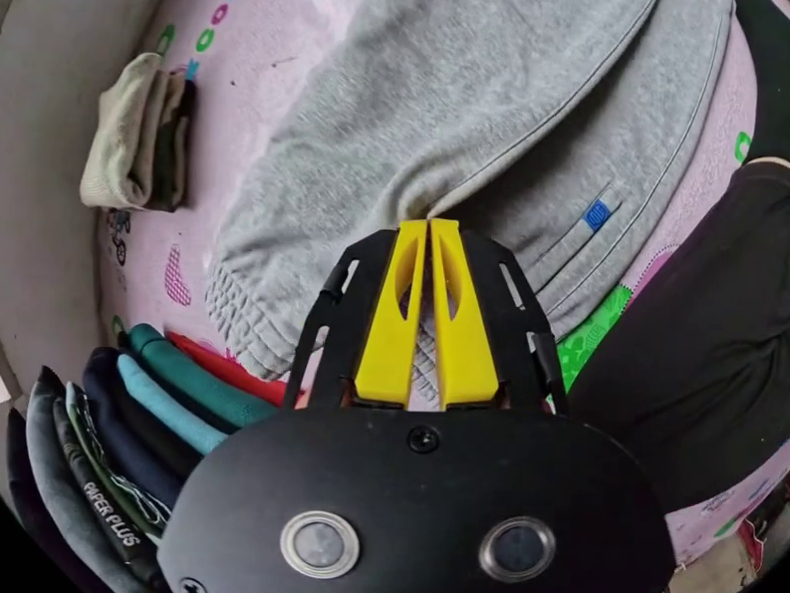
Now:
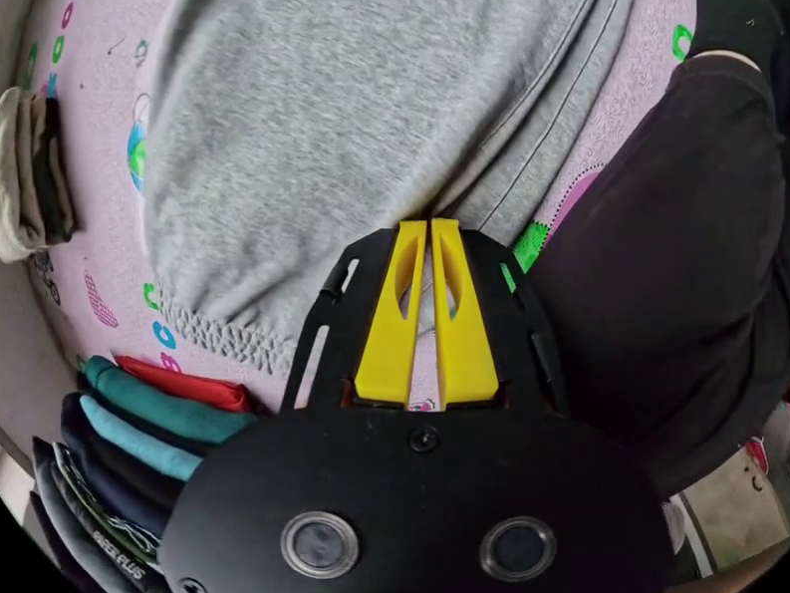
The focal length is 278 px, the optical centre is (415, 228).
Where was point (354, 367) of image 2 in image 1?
on the gripper
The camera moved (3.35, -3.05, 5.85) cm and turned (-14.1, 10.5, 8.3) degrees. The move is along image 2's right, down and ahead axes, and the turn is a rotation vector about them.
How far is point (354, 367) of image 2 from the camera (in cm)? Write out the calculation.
In image 1: it moves with the camera, so can't triangulate
Depth by eye ~ 6.6 cm
